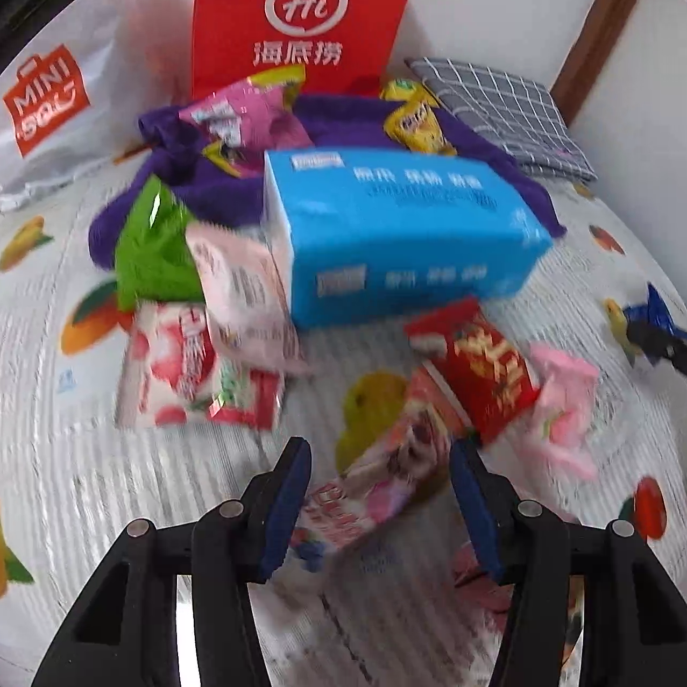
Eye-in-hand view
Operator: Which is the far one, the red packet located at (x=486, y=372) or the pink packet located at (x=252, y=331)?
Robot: Looks like the red packet.
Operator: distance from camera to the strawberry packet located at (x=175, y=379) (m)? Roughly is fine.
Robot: The depth is 0.12 metres.
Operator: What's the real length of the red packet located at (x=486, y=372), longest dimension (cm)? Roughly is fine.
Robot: I'd guess 7 centimetres.
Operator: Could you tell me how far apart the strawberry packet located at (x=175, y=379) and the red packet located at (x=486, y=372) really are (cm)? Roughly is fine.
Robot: Roughly 14 centimetres in a straight line.
